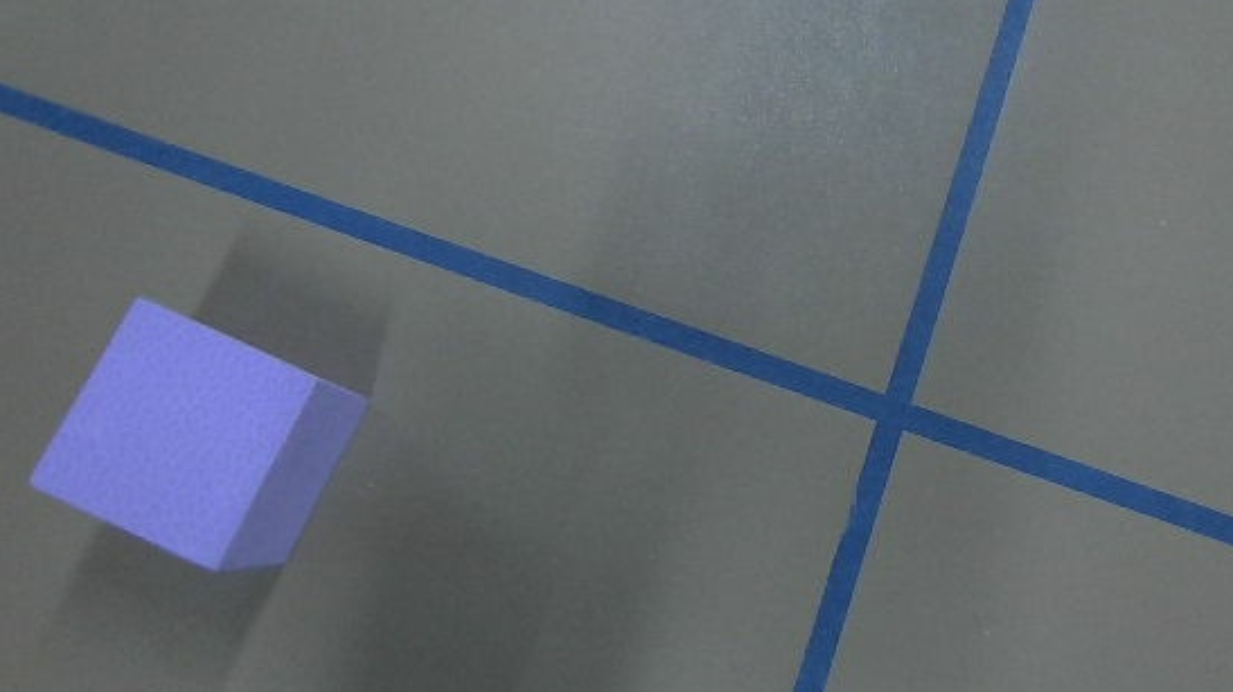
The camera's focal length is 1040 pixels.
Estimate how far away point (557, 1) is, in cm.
40.8
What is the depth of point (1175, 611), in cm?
37.5
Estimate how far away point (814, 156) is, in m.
0.402
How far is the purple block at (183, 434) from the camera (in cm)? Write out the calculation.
True span ≈ 7.9 cm
Endpoints: (82, 386), (316, 498)
Span in pixels = √((316 − 82)² + (498 − 386)²) = 259 px
Distance = focal length × true span / span in pixels = 1040 × 7.9 / 259 = 31.7 cm
